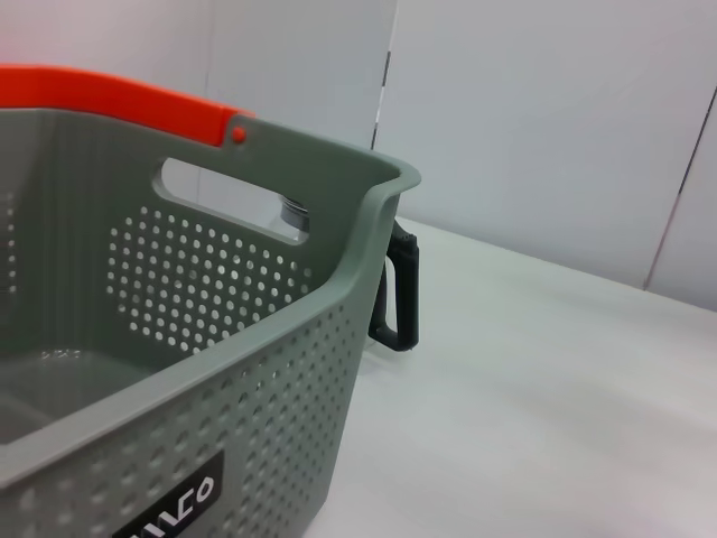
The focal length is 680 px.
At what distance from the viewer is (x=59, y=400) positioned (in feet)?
1.390

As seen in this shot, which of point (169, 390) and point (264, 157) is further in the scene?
point (264, 157)

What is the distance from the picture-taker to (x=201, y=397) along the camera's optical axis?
8.15 inches

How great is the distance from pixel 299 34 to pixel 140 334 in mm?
372

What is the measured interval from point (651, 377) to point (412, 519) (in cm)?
31.8

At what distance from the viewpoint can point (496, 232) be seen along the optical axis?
90.0 centimetres

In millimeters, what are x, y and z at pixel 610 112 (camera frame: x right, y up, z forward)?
(303, 189, 808)

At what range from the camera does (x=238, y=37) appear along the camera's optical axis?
594 millimetres

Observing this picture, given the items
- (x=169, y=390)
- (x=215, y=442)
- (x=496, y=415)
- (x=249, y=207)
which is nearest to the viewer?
(x=169, y=390)

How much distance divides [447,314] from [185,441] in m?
0.462

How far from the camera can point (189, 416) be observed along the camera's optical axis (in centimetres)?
20.6

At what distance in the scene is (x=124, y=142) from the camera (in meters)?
0.416

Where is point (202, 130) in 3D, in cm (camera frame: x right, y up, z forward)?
(-8.6, 8.2, 39.5)

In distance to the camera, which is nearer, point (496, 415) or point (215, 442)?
point (215, 442)

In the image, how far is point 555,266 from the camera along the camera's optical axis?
0.837 metres

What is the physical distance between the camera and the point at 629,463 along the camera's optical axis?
0.469m

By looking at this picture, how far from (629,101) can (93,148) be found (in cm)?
62.1

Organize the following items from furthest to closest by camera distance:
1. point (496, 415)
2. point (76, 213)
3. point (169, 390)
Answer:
point (496, 415), point (76, 213), point (169, 390)

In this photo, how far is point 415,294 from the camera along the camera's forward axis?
0.514 m

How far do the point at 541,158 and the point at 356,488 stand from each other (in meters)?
0.576

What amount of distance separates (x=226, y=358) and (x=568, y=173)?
2.381 ft

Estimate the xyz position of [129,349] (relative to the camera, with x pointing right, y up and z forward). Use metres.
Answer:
(-0.147, -0.050, 0.455)

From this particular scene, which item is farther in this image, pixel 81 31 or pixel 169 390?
pixel 81 31
